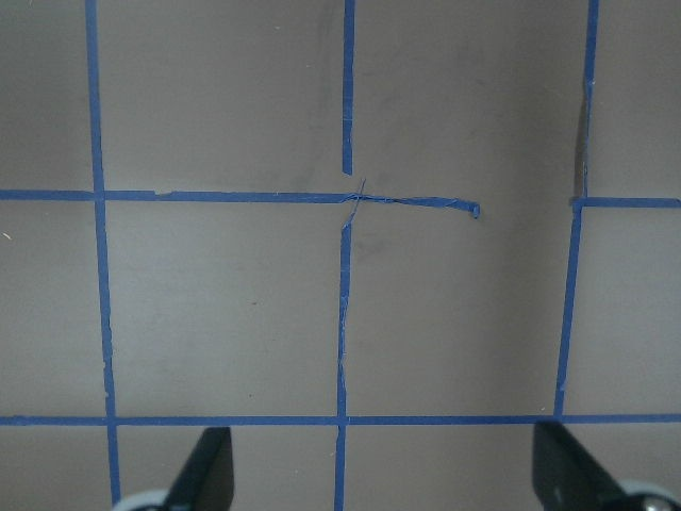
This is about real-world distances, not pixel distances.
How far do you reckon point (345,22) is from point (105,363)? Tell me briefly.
From point (345,22) to point (105,363) it is 41.8 centimeters.
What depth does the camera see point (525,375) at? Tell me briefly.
Looking through the camera, point (525,375) is about 53.1 centimeters away.
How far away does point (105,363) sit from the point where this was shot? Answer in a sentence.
From where the picture was taken, point (105,363) is about 51.1 centimeters away.
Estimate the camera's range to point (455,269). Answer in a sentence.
From the viewpoint of this photo, point (455,269) is 51.1 centimeters away.
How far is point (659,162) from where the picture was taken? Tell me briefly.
The camera is separated from point (659,162) by 50.3 centimeters.
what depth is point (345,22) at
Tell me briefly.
Point (345,22) lies at roughly 47.1 centimeters from the camera.
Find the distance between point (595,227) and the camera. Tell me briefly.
The camera sees point (595,227) at a depth of 51.0 centimeters.
